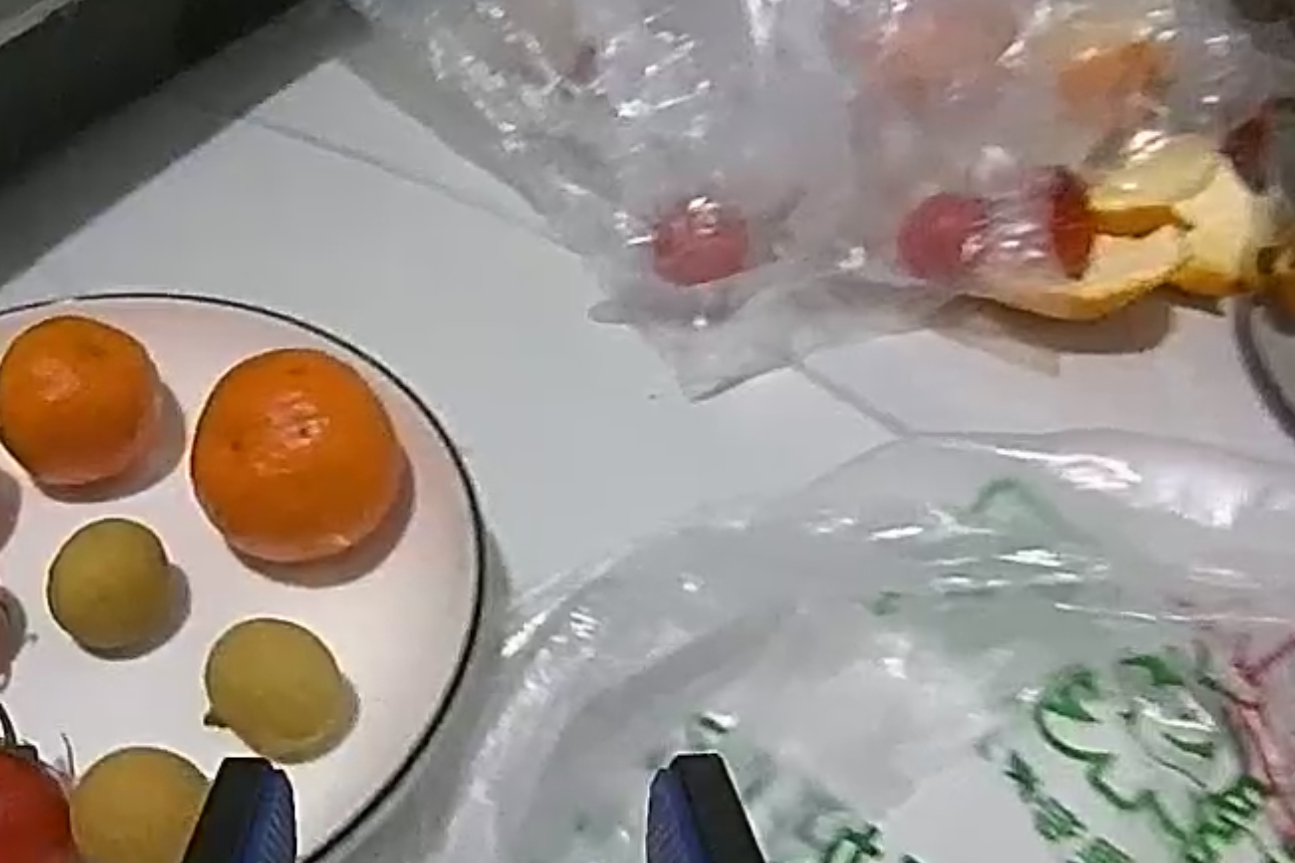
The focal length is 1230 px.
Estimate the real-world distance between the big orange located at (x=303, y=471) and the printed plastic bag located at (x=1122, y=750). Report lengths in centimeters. 18.4
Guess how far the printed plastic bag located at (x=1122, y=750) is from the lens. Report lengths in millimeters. 234
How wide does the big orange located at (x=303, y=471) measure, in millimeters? 42
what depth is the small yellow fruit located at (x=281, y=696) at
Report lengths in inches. 8.8
